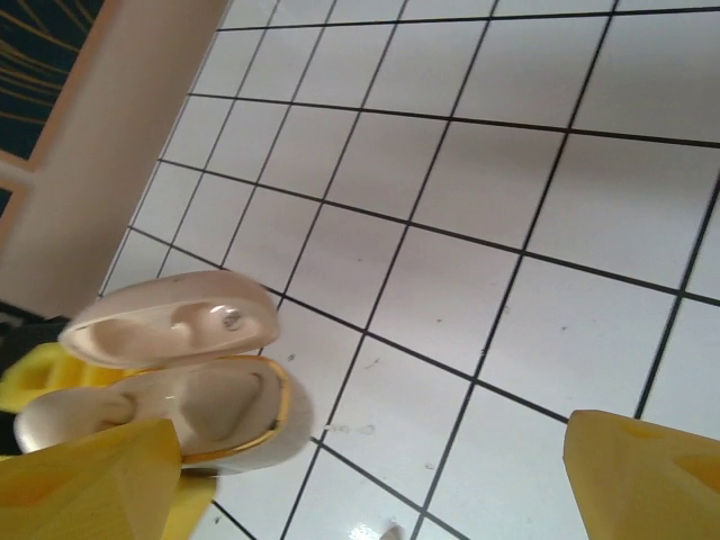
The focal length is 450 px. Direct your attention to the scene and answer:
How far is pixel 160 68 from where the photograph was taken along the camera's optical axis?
2.096 ft

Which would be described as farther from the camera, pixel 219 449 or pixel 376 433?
pixel 376 433

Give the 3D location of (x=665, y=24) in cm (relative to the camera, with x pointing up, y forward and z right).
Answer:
(18.1, 31.8, 22.1)

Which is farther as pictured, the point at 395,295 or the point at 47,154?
the point at 47,154

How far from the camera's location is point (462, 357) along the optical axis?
12.97 inches

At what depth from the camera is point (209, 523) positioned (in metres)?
0.404

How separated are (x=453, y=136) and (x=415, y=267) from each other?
11.9cm

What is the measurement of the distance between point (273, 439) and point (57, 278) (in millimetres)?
651

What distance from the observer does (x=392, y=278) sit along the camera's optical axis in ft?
1.237

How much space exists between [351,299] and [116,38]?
0.504m

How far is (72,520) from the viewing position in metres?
0.062

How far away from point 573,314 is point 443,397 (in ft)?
0.356

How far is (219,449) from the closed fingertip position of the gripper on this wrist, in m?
0.032

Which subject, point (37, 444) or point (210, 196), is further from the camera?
point (210, 196)

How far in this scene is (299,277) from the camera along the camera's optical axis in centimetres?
42.7

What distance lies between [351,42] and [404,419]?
389 mm

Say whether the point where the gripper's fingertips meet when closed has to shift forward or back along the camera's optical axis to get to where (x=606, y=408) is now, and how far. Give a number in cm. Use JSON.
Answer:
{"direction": "forward", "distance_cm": 18.3}

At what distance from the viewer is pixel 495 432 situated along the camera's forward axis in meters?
0.304

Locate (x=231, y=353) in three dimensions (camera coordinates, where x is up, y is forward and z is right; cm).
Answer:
(-2.0, 11.1, -3.2)

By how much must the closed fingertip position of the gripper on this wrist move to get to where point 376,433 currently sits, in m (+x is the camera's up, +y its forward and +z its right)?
(-0.090, 0.255, 0.011)

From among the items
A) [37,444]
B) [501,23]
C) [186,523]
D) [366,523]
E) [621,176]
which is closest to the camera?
[37,444]

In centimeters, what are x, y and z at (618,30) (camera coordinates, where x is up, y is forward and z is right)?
(18.5, 33.4, 19.6)

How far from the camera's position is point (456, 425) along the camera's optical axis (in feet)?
1.047

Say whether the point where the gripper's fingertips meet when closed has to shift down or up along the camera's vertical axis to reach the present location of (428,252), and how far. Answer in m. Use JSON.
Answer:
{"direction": "up", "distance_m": 0.053}

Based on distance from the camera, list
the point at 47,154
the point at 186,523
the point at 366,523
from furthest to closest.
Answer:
the point at 47,154 → the point at 366,523 → the point at 186,523

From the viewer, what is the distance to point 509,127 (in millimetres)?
359

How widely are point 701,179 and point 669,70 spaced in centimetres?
8.6
